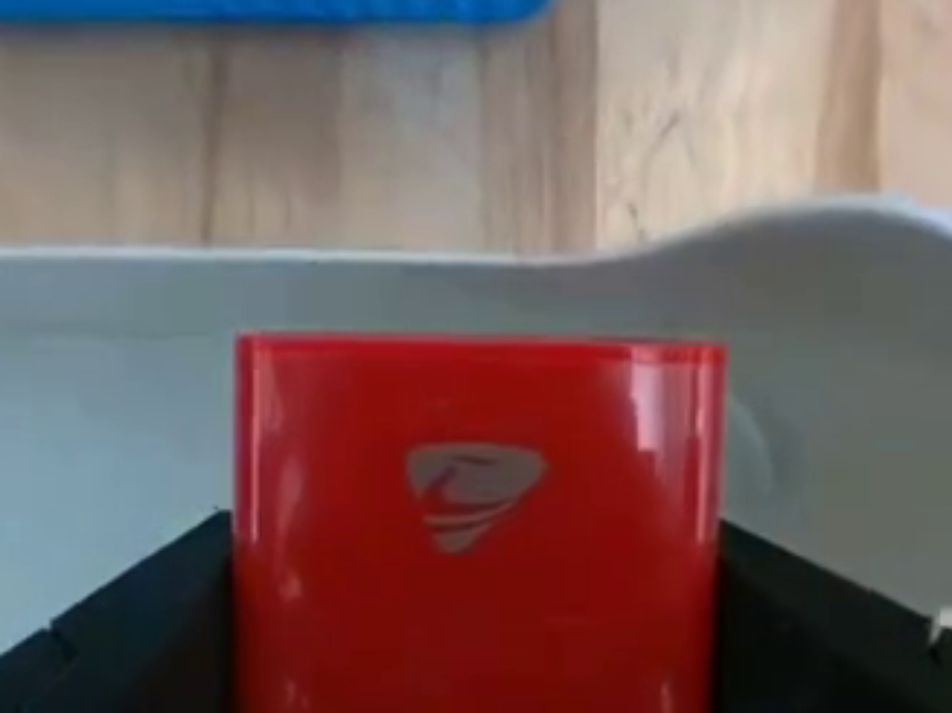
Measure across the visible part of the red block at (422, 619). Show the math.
Physical size: about 4.3 cm
Endpoints: (233, 618), (710, 623)
Apparent size = sqrt((710 - 233)^2 + (623 - 618)^2) = 477 px
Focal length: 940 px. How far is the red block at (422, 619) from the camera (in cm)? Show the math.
Distance = focal length * physical size / apparent size = 940 * 4.3 / 477 = 8.5 cm
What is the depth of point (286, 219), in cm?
17.5
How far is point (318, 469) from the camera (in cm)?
8.6
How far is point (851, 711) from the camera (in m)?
0.068
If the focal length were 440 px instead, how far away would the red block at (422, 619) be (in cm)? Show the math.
Distance = focal length * physical size / apparent size = 440 * 4.3 / 477 = 4.0 cm
